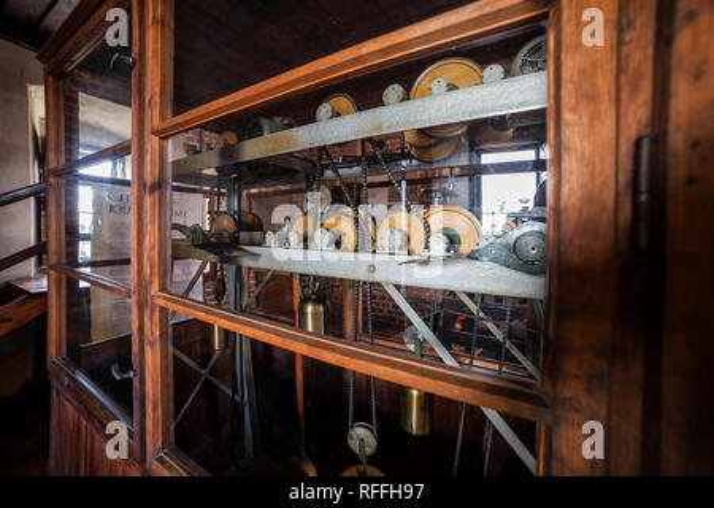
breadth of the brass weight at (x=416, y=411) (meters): 0.087
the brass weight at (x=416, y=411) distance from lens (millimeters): 1009
